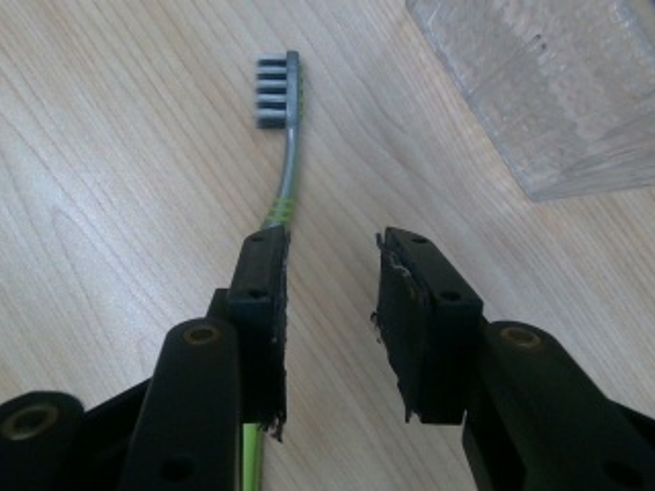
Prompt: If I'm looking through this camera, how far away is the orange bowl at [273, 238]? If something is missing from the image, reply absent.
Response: absent

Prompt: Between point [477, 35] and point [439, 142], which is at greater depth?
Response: Point [439, 142]

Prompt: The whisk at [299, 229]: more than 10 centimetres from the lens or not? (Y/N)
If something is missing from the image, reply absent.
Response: absent

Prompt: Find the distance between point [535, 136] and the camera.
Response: Around 15.6 centimetres

